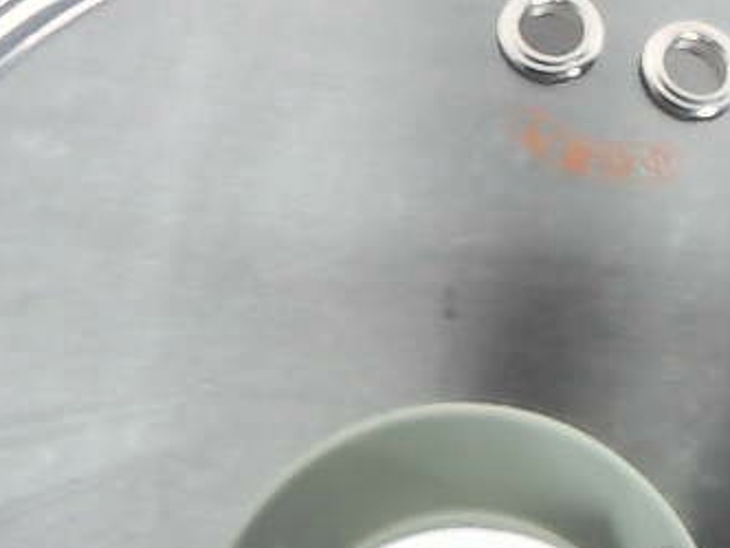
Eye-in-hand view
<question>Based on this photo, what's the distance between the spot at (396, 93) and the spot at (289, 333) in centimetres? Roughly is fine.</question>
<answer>14</answer>
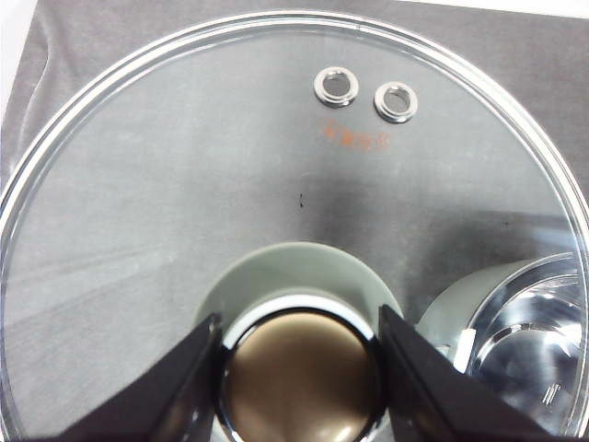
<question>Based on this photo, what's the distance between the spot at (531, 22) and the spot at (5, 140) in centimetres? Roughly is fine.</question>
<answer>68</answer>
